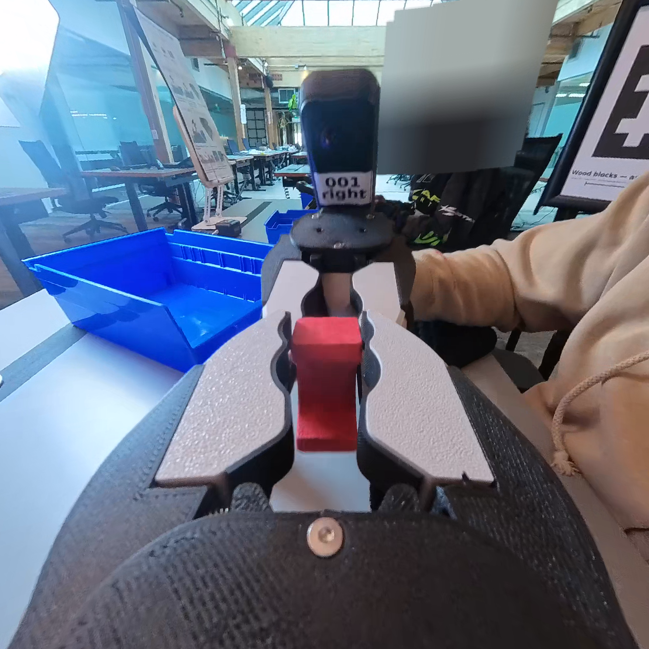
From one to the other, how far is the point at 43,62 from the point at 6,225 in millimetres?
1746

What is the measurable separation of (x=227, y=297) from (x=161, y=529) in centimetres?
50.8

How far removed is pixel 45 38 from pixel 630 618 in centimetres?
80.6

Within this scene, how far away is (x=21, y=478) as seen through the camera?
0.243m

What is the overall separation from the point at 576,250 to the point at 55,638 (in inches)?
16.52

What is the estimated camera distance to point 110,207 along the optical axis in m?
4.821

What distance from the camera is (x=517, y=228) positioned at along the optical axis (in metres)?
3.627

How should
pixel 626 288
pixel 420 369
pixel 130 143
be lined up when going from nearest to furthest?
pixel 420 369, pixel 626 288, pixel 130 143

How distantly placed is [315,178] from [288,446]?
0.609 ft

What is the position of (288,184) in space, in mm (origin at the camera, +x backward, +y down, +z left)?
(-2893, -1333, 334)

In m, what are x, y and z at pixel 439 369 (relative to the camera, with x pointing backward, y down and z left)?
(-0.092, 0.014, -0.036)

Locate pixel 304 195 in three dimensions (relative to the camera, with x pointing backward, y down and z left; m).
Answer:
(-1.272, -0.539, 0.080)

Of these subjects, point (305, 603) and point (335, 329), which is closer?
point (305, 603)

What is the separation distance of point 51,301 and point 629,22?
104.3 centimetres

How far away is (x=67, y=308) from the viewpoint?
1.392 ft

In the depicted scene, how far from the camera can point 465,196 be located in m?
0.999

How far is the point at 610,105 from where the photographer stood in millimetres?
515

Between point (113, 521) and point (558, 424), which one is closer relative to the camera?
point (113, 521)

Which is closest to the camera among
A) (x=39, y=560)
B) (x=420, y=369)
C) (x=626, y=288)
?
(x=420, y=369)

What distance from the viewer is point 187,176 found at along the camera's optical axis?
3356 mm

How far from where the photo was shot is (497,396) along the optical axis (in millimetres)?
318

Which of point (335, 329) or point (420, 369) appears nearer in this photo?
point (420, 369)

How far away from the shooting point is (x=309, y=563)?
0.149 feet
